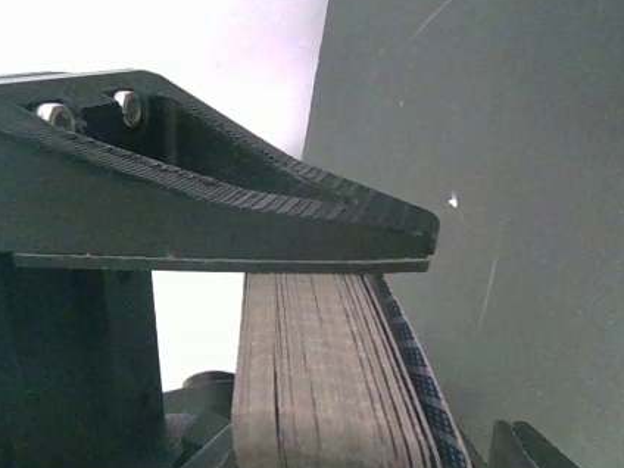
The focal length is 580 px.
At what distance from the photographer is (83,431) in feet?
0.387

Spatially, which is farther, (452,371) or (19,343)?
(452,371)

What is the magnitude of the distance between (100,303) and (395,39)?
1.049 feet

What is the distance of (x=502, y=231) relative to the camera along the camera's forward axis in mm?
280

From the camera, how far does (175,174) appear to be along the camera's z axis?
0.282 feet

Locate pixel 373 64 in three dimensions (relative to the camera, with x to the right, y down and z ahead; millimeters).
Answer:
(45, -123, 418)

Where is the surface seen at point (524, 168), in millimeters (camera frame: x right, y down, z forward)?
(100, -31, 265)

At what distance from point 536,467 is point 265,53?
549mm

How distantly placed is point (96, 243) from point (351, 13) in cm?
41.6

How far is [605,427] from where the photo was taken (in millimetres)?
218

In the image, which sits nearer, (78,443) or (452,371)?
(78,443)

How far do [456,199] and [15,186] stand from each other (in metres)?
0.266

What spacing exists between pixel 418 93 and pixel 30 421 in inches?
11.87

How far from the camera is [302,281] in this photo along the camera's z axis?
84 mm

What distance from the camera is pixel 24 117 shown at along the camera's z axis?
0.086m

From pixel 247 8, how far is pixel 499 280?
0.388 metres

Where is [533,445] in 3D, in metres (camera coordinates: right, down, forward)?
(0.030, 0.029, 0.076)

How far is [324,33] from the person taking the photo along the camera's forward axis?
506mm

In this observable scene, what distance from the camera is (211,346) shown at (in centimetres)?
70.8

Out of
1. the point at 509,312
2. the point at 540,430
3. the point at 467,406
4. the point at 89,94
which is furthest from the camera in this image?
the point at 467,406

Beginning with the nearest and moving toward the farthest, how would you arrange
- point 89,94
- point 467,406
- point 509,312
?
point 89,94, point 509,312, point 467,406

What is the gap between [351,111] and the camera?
0.454 meters

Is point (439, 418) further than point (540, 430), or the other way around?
point (540, 430)
